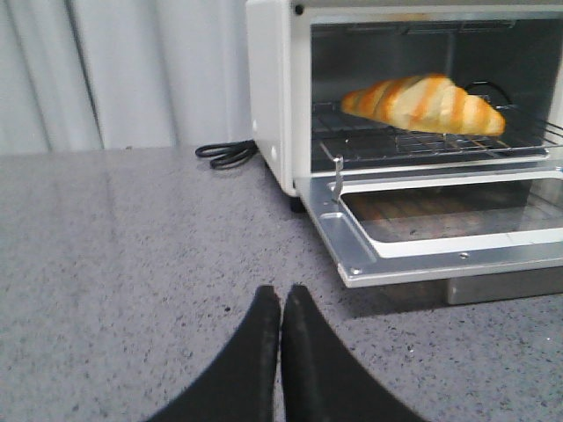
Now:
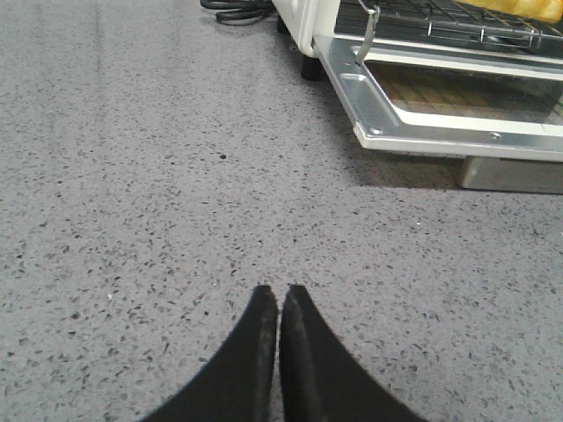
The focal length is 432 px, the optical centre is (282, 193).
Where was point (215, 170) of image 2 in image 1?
[221, 324]
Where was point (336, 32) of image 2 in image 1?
[313, 171]
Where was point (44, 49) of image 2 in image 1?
[64, 227]
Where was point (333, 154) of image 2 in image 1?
[327, 287]
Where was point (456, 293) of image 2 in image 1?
[453, 420]
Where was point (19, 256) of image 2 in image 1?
out of view
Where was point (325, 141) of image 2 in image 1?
[317, 275]
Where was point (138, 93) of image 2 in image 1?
[148, 256]
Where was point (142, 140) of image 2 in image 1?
[155, 305]
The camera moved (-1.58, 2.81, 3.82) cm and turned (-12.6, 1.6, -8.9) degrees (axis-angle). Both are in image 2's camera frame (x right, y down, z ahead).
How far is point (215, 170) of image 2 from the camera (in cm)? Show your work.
Match in image 1: (221, 324)
Lens distortion: small
Without the rotation = (221, 324) rotated by (12.6, -1.6, 8.9) degrees = (200, 215)
Disparity in y = 215 - 170 = 45 px
Pixels from centre = 215 - 193 = 22 px
Depth = (focal length * move down - pixels from centre * move ahead) / disparity = (432 * 2.81 - 22 * 3.82) / 45 = (1213.92 - 84.04) / 45 = 1129.88 / 45 = 25.1 cm
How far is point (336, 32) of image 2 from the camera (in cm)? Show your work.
Match in image 1: (313, 171)
Lens distortion: small
Without the rotation = (313, 171) rotated by (12.6, -1.6, 8.9) degrees = (312, 78)
Disparity in y = 78 - 32 = 46 px
Pixels from centre = 78 - 193 = -115 px
Depth = (focal length * move down - pixels from centre * move ahead) / disparity = (432 * 2.81 - (-115) * 3.82) / 46 = (1213.92 - (-439.3)) / 46 = 1653.22 / 46 = 35.9 cm
